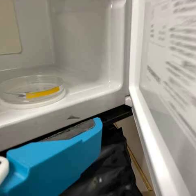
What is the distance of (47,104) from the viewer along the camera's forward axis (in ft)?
0.857

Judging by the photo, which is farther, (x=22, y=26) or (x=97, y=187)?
(x=22, y=26)

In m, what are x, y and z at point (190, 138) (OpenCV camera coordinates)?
(0.050, 0.022, 0.100)

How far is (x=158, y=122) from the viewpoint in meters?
0.163

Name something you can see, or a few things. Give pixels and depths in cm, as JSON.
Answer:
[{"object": "chamber", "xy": [79, 40], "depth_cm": 38.6}]

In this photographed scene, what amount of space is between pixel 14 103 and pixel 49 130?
63 mm

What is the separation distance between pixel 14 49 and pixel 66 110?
0.274 metres

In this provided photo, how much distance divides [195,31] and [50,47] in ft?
1.468

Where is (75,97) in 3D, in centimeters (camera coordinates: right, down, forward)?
(-3.4, 0.0, 28.3)

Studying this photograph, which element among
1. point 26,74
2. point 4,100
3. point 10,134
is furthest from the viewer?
point 26,74

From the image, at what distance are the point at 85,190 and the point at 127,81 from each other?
180 millimetres

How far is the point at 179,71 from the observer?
111 mm

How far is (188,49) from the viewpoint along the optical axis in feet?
0.323

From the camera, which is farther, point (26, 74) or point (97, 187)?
point (26, 74)

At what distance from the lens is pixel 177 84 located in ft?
0.375

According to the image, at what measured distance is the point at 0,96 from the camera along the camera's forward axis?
28.8 cm

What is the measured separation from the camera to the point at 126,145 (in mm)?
295

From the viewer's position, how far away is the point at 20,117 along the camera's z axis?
226 millimetres
